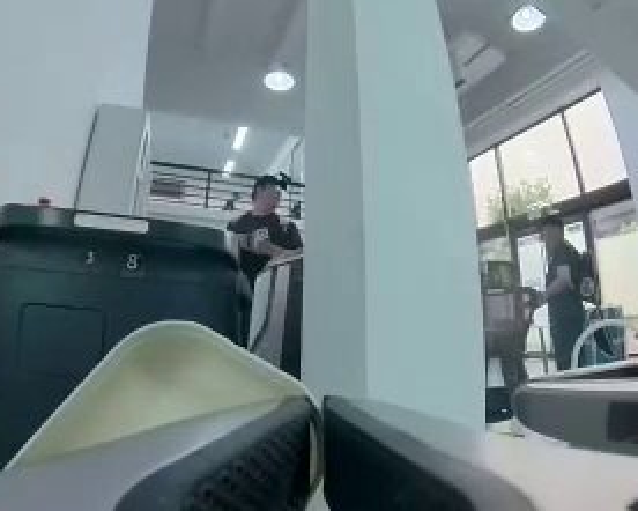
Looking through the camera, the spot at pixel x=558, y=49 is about 4007 millimeters away.
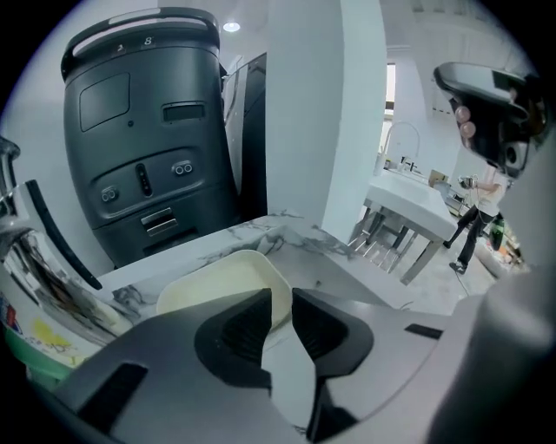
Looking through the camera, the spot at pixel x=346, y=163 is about 213 millimeters away.
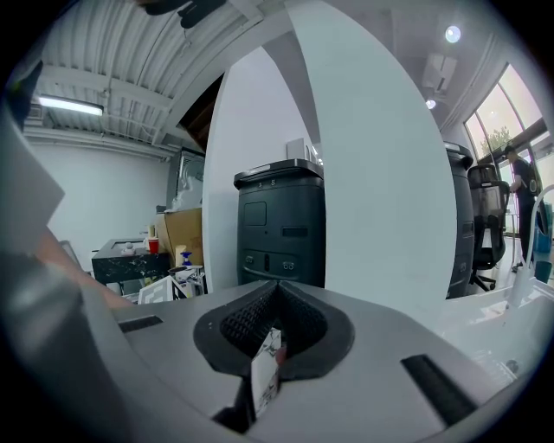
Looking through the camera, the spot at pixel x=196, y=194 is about 1545 millimeters away.
